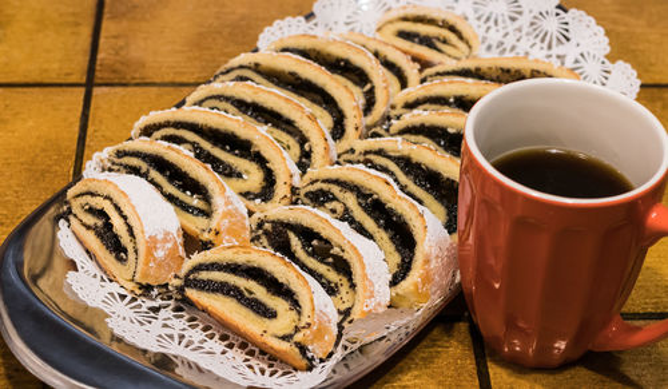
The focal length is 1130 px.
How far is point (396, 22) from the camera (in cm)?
73.6
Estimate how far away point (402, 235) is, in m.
0.571
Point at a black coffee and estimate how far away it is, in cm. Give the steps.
Position in the image: (563, 173)
Edge pixels: (493, 161), (632, 185)
Size in the image = √((632 - 493)² + (185 - 161)²) = 141 px
True size ≈ 6.6 cm
Distance from the camera = focal length · true size / size in the image = 1130 · 6.6 / 141 = 52.9 cm
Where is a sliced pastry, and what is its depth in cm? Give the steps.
Position in the image: (229, 151)
Edge pixels: (151, 112), (293, 186)
Size in the image = √((293 - 151)² + (186 - 112)²) = 160 px
True size ≈ 8.8 cm
Distance from the camera = focal length · true size / size in the image = 1130 · 8.8 / 160 = 62.1 cm
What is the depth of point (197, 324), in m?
0.562
